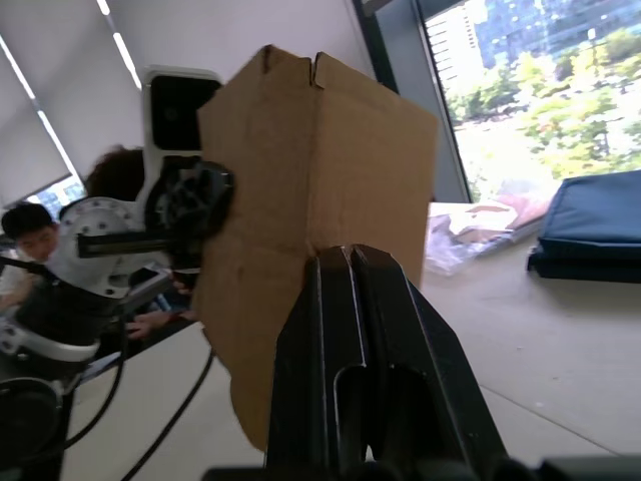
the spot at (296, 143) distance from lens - 10.1 centimeters
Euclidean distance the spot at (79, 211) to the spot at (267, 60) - 21.6 centimeters
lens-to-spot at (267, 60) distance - 10.6 centimeters
